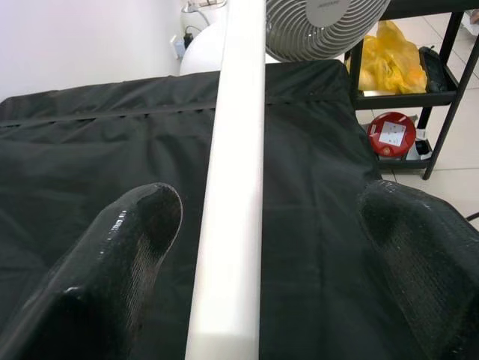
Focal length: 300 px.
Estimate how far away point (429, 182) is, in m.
1.142
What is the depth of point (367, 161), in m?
0.311
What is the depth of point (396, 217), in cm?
8.3
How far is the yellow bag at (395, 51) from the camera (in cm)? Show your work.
Actual span ≈ 20.1 cm
Edge pixels: (392, 90), (397, 28)
Apparent span = √((397 - 392)² + (90 - 28)²) = 62 px
Depth = focal length × actual span / apparent span = 300 × 20.1 / 62 = 97.3 cm
